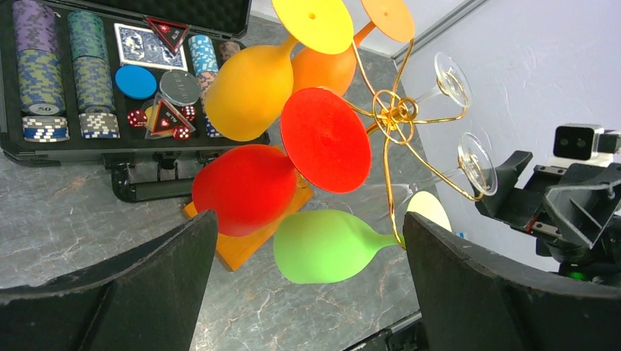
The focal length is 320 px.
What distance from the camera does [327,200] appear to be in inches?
25.49

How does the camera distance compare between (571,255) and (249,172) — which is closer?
(249,172)

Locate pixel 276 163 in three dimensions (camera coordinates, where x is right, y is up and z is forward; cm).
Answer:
(-3.2, 1.1, 25.8)

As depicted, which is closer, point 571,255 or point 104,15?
point 571,255

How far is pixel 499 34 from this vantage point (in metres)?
0.810

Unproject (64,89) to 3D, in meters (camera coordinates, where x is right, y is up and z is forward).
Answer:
(-0.306, 0.106, 0.380)

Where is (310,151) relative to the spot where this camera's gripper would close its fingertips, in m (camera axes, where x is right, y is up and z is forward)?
(-0.001, 0.035, 0.050)

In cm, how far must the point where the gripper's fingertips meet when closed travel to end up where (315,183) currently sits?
4.7

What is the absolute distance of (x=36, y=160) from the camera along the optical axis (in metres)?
0.360

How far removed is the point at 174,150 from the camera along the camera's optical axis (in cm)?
43.8

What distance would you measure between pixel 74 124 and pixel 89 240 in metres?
0.143

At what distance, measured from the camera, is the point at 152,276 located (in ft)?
0.285

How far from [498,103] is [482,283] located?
0.886 meters

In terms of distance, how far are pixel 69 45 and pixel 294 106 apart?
379mm

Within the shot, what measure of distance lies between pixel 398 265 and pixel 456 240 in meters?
0.655

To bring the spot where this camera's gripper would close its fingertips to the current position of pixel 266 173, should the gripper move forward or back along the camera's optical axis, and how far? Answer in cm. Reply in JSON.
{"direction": "forward", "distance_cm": 10.9}

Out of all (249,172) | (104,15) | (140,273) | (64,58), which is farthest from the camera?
(104,15)

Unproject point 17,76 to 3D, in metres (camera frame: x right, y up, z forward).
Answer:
(-0.340, 0.114, 0.357)

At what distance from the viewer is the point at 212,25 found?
1.777ft

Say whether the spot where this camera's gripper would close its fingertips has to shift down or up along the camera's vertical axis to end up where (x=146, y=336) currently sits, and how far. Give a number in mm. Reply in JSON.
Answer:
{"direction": "down", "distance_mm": 24}

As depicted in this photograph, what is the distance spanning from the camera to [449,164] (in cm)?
92.5

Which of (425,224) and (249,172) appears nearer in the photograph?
(425,224)

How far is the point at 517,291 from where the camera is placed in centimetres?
6.5

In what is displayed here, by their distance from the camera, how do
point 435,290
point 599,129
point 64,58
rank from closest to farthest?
point 435,290 → point 599,129 → point 64,58

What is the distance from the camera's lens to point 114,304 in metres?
0.070

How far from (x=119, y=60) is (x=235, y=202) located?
312mm

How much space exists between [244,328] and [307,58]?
39.5 cm
